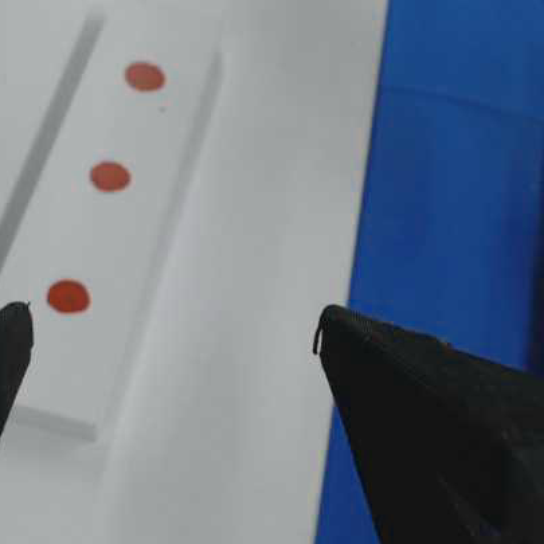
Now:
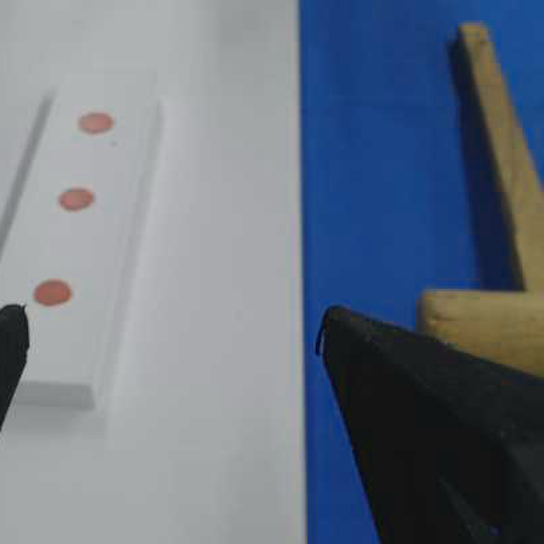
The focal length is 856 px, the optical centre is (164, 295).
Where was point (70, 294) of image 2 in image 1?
[87, 302]
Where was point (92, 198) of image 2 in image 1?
[127, 178]
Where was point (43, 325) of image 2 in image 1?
[50, 335]
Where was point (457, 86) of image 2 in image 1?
out of view
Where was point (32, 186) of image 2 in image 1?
[63, 149]
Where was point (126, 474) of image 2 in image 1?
[120, 529]
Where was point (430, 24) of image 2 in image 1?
[536, 7]
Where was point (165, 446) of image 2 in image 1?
[166, 502]
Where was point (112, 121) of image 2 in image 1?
[163, 78]
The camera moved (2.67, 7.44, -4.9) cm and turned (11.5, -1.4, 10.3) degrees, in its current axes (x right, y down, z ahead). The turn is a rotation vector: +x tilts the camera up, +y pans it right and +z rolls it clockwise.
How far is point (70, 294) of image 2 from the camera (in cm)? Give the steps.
Match in image 1: (87, 302)
Lens distortion: small
With the camera's turn undone = (87, 302) rotated by (-11.5, 1.4, -10.3) degrees = (125, 488)
Shift in y = 488 - 294 = 194 px
Pixels from centre = 488 - 295 = 193 px
Depth = (focal length * move down - pixels from centre * move ahead) / shift = (856 * 7.44 - 193 * (-4.9)) / 194 = (6368.64 - (-945.7)) / 194 = 7314.34 / 194 = 37.7 cm
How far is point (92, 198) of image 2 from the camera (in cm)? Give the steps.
Match in image 1: (127, 178)
Lens distortion: small
With the camera's turn undone = (127, 178) rotated by (-11.5, 1.4, -10.3) degrees = (143, 356)
Shift in y = 356 - 198 = 158 px
Pixels from centre = 356 - 295 = 61 px
Depth = (focal length * move down - pixels from centre * move ahead) / shift = (856 * 7.44 - 61 * (-4.9)) / 158 = (6368.64 - (-298.9)) / 158 = 6667.54 / 158 = 42.2 cm
